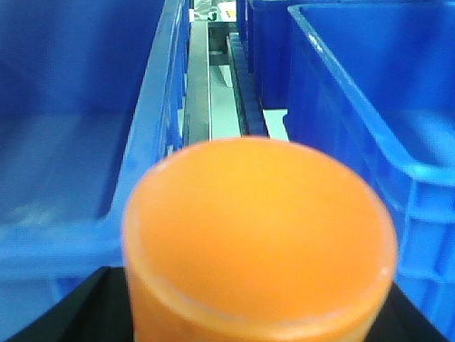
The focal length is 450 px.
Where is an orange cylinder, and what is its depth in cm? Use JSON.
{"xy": [260, 247], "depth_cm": 7.4}
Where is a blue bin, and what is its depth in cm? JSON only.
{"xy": [411, 91], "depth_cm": 66.1}
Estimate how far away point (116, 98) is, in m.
0.64
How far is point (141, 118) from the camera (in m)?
0.28
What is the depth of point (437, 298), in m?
0.29
